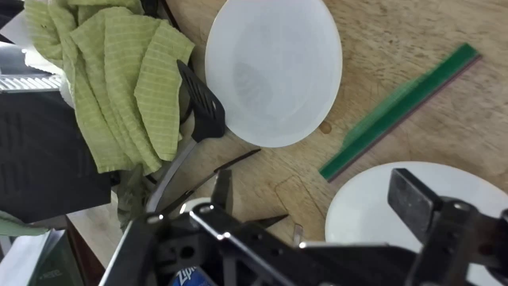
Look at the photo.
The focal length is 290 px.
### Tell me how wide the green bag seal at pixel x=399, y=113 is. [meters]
0.024 meters.

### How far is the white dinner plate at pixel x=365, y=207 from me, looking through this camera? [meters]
0.277 meters.

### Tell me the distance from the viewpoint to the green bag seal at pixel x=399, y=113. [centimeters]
25.3 centimeters.

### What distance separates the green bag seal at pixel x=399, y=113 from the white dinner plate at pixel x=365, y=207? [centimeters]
9.2 centimeters.

